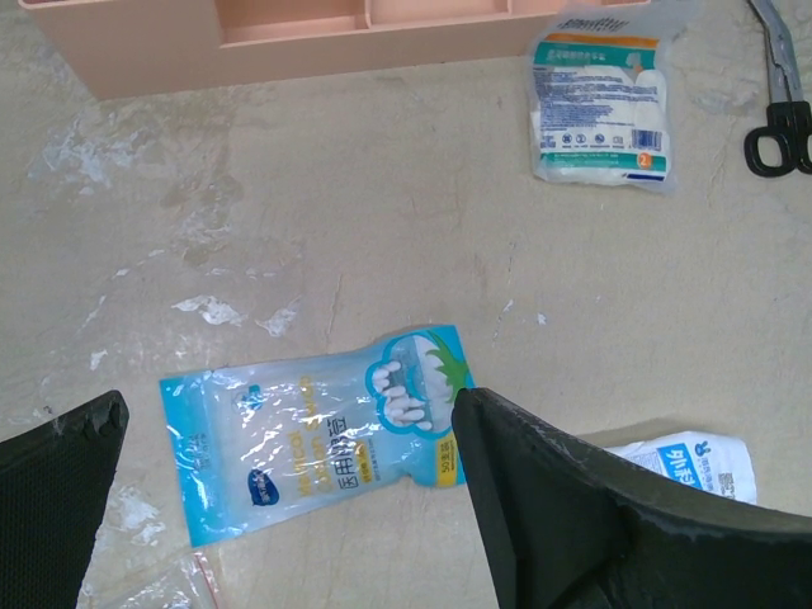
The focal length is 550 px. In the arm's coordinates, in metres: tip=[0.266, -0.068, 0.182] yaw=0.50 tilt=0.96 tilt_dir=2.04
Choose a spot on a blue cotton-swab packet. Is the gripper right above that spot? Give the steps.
Blue cotton-swab packet: pixel (316, 432)
Spot straight below the gripper: (299, 390)
Offset right in the image ≈ 0.010 m
Offset up in the image ≈ -0.023 m
Image right, in the arm's axes = (cos(yaw), sin(yaw)) = (cos(0.50), sin(0.50)) = (0.878, 0.479)
Image up, in the arm's axes = (-sin(yaw), cos(yaw)) = (-0.479, 0.878)
Move = offset right * image right + offset up * image up = 0.010 * (0.878, 0.479) + (-0.023) * (-0.479, 0.878) = (0.020, -0.015) m
Goal = tip + move = (0.266, -0.068) + (0.020, -0.015) = (0.286, -0.083) m
Distance to move = sqrt(0.020^2 + (-0.015)^2) = 0.025 m
Lined up (within 0.02 m)? 0.025 >= 0.02, so no
